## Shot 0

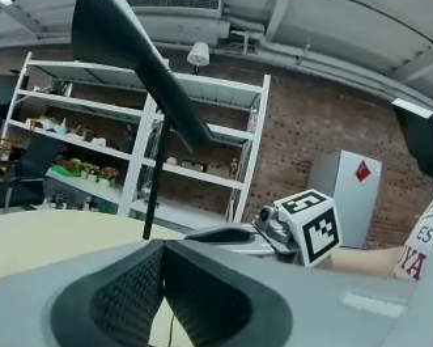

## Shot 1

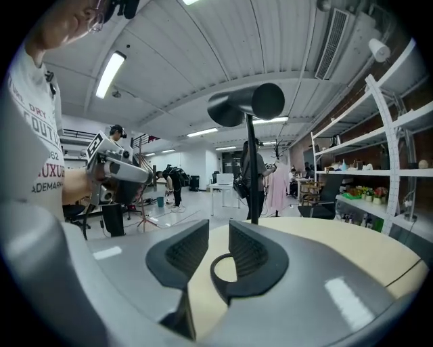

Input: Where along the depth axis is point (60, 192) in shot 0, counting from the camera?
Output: 2.00 m.
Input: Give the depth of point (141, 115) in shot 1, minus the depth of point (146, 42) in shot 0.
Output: 2.30 m.
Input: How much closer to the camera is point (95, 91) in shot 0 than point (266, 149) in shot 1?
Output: 2.29 m.
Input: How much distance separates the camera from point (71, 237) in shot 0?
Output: 0.55 m.
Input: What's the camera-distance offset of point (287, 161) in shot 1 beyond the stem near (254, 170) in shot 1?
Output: 4.16 m.
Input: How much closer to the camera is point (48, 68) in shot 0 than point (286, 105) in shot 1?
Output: 0.55 m.
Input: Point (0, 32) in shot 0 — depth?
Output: 1.90 m.
